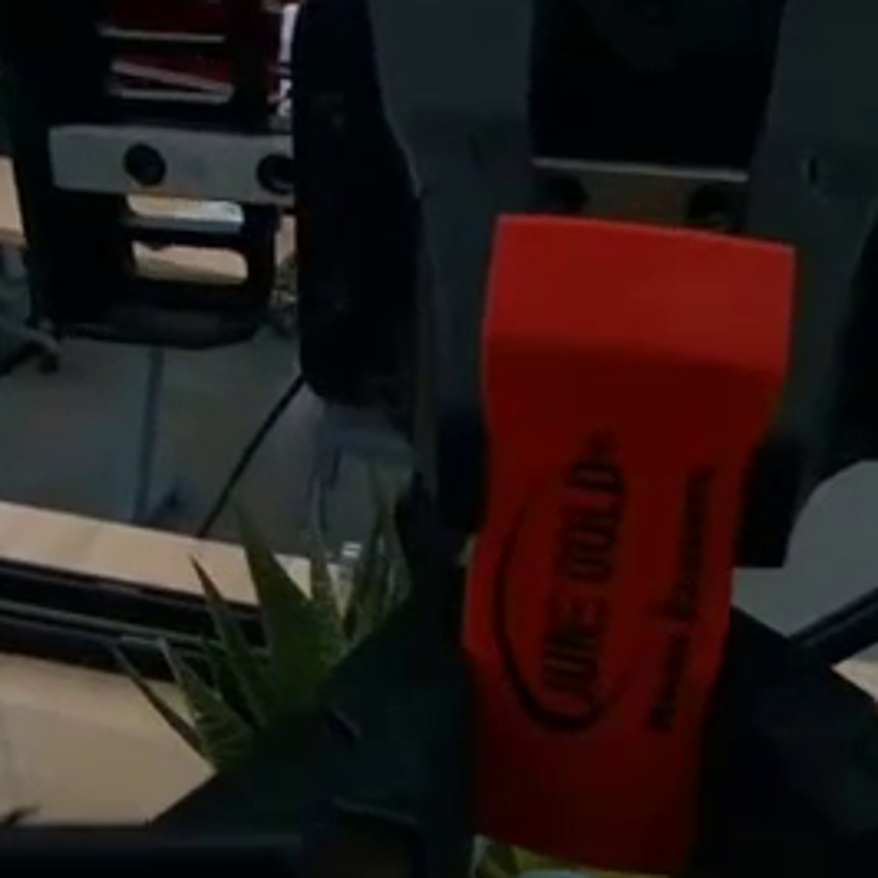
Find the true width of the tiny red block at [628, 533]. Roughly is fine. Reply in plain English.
My estimate is 0.02 m.

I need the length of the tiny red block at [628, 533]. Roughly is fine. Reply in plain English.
Probably 0.05 m.

